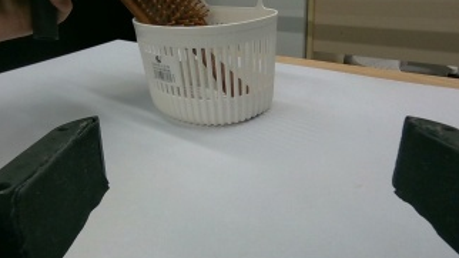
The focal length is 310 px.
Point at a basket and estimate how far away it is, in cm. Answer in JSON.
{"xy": [208, 63], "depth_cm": 28.2}
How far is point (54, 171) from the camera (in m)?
0.065
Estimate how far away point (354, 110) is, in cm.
32.4
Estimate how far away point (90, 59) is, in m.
0.587
